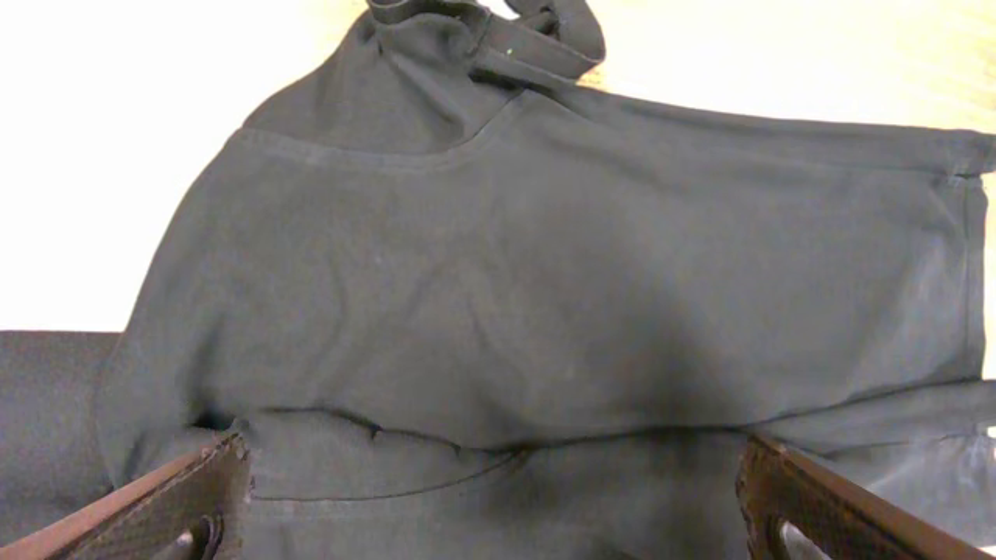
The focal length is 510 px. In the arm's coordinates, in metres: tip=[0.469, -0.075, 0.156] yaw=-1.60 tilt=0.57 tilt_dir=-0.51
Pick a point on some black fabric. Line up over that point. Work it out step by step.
Black fabric: at (514, 280)
Where the gripper would land: (401, 360)
Offset right in the picture ≈ 0.059 m
Offset up in the picture ≈ 0.041 m
Picture right, in the arm's axes = (cos(yaw), sin(yaw)) = (cos(-1.60), sin(-1.60)) = (-0.029, -1.000)
Picture up, in the arm's axes = (-sin(yaw), cos(yaw)) = (1.000, -0.029)
Move = offset right * picture right + offset up * picture up = 0.059 * (-0.029, -1.000) + 0.041 * (1.000, -0.029) = (0.039, -0.060) m
New position = tip + move = (0.469, -0.075) + (0.039, -0.060) = (0.508, -0.135) m
Distance to move = sqrt(0.039^2 + (-0.060)^2) = 0.072 m
Lined up before moving (within 0.02 m)? 0.072 >= 0.02, so no
